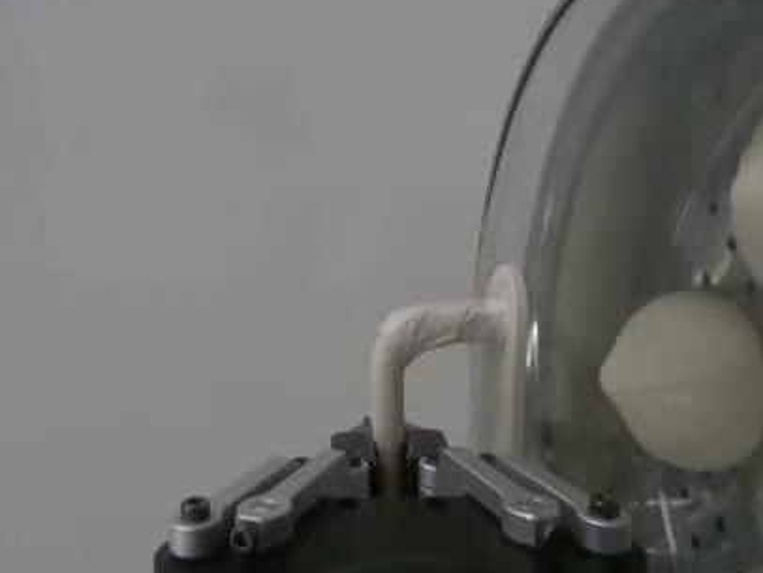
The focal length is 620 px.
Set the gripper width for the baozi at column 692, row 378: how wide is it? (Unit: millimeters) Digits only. 64
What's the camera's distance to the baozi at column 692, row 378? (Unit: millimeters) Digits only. 253
